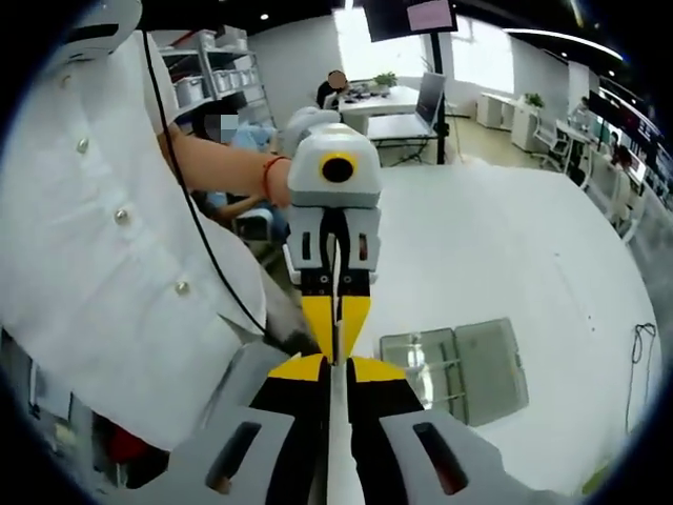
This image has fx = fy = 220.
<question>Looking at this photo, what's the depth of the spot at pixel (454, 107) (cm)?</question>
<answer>346.8 cm</answer>
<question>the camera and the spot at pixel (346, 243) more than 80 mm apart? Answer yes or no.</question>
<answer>yes</answer>
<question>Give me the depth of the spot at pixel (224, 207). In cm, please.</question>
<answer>101.6 cm</answer>
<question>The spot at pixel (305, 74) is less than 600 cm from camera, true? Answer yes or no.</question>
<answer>yes</answer>
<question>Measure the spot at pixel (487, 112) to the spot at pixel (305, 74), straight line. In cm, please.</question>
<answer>353.3 cm</answer>
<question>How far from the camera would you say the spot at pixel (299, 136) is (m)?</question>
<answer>0.157 m</answer>
